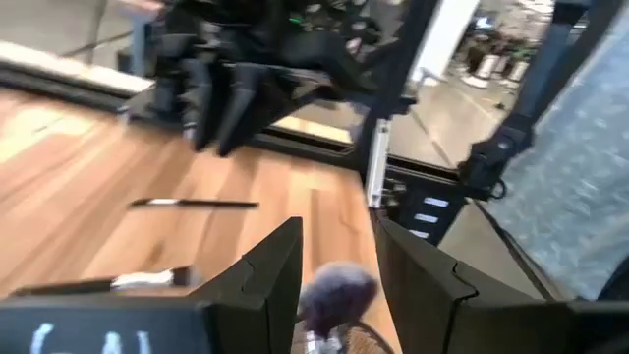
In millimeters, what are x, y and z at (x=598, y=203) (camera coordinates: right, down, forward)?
(1594, 129, 1785)

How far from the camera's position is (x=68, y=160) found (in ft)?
1.370

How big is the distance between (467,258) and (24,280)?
1.998 m

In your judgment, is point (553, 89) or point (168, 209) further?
point (553, 89)

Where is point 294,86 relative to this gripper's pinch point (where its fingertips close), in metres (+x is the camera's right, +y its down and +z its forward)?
(-0.029, -0.098, 0.157)

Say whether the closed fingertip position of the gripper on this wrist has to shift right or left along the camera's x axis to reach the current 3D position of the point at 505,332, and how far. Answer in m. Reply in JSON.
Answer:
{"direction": "right", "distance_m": 0.018}

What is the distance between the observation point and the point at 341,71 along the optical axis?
0.237m

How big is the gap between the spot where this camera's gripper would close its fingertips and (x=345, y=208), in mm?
387

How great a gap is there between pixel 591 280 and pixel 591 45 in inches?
71.15

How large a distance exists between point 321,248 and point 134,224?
222 mm

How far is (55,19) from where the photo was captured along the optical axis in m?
3.125

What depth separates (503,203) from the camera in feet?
7.971

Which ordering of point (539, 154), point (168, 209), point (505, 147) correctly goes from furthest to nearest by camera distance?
point (539, 154), point (505, 147), point (168, 209)

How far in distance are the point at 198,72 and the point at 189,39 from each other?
0.189 feet

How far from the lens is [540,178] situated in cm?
217.1

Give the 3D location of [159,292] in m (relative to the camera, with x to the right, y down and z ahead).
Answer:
(-0.148, 0.106, 0.299)

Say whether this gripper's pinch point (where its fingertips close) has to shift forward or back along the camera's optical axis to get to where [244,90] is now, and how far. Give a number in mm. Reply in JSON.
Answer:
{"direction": "forward", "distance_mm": 146}

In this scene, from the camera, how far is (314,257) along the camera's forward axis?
15.43 inches

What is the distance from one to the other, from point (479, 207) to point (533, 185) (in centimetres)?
40.7

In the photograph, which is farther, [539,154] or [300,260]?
[539,154]

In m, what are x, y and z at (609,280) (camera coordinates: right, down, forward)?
(1.513, 0.518, 1.629)

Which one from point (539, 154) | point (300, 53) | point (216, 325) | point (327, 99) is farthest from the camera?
point (539, 154)

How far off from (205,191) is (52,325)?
426 millimetres

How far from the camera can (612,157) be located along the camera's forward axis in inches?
70.09

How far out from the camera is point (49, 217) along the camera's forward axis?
33.5 centimetres

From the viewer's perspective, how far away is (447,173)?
2.182 ft

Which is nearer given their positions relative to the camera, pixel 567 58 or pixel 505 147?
pixel 567 58
